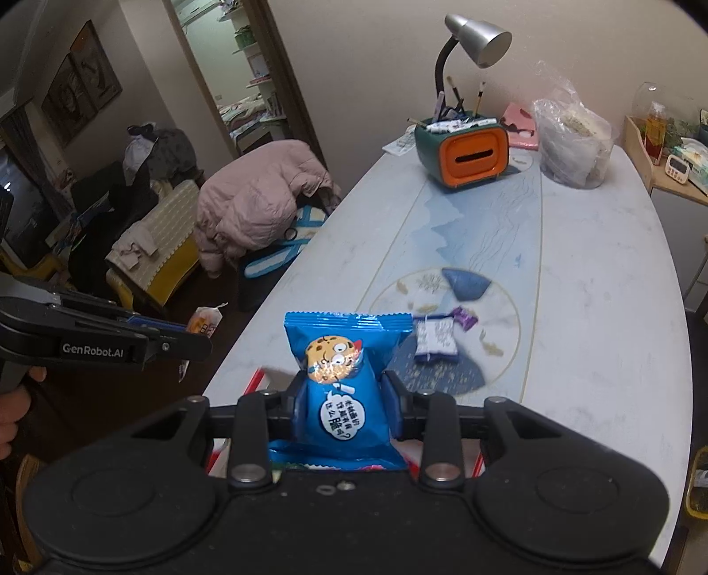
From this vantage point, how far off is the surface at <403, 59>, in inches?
~36.4 in
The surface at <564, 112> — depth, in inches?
~21.7 in
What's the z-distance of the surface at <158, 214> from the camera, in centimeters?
~165.3 cm
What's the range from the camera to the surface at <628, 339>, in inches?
~14.8 in
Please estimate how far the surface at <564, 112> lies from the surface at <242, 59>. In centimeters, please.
~327.7 cm
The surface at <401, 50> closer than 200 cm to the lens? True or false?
true
